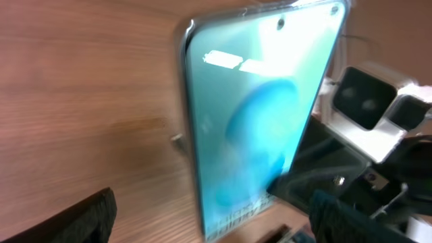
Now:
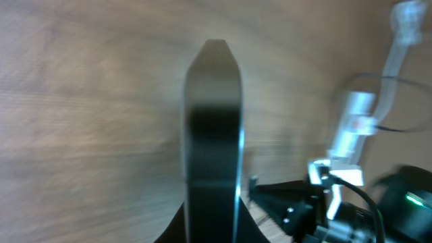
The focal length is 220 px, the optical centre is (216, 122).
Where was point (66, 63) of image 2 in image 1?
[9, 62]
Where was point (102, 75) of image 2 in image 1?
[45, 68]
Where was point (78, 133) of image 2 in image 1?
[35, 119]
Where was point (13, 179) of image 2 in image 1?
out of view
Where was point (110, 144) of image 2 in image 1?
[67, 126]
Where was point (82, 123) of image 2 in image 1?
[37, 111]
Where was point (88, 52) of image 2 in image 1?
[27, 51]
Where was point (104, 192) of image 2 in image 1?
[72, 169]
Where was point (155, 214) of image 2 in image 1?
[128, 188]
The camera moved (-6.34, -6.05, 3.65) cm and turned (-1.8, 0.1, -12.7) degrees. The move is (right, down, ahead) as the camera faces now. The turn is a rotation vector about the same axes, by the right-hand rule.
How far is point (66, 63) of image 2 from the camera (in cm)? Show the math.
Same point in image 1: (9, 62)
Lens distortion: small
Without the rotation = (9, 62) rotated by (1.8, -0.1, 12.7) degrees = (25, 10)
Disparity in y = 10 - 63 = -53 px
Pixels from centre = 10 - 122 = -112 px
Depth = (focal length * move down - pixels from centre * move ahead) / disparity = (220 * (-6.05) - (-112) * 3.65) / (-53) = (-1331 - (-408.8)) / (-53) = -922.2 / (-53) = 17.4 cm
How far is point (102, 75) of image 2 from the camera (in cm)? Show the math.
Same point in image 1: (45, 68)
Lens distortion: small
Without the rotation = (45, 68) rotated by (1.8, -0.1, 12.7) degrees = (60, 24)
Disparity in y = 24 - 75 = -51 px
Pixels from centre = 24 - 122 = -98 px
Depth = (focal length * move down - pixels from centre * move ahead) / disparity = (220 * (-6.05) - (-98) * 3.65) / (-51) = (-1331 - (-357.7)) / (-51) = -973.3 / (-51) = 19.1 cm
